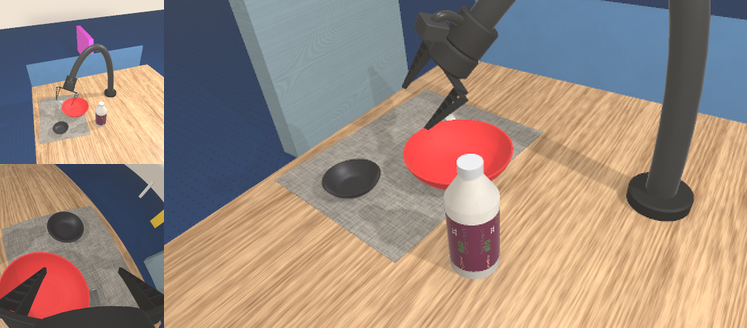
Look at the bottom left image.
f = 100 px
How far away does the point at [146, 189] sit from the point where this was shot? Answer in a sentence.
The point at [146, 189] appears at a camera distance of 167.8 cm.
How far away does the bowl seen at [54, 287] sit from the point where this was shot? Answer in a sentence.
The bowl seen at [54, 287] appears at a camera distance of 20.3 cm.
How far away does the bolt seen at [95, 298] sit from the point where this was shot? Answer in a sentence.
The bolt seen at [95, 298] appears at a camera distance of 19.8 cm.
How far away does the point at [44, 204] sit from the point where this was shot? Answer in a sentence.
The point at [44, 204] appears at a camera distance of 28.6 cm.
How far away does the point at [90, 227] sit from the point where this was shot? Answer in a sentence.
The point at [90, 227] appears at a camera distance of 29.9 cm.
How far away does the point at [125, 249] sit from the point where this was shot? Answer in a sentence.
The point at [125, 249] appears at a camera distance of 30.9 cm.
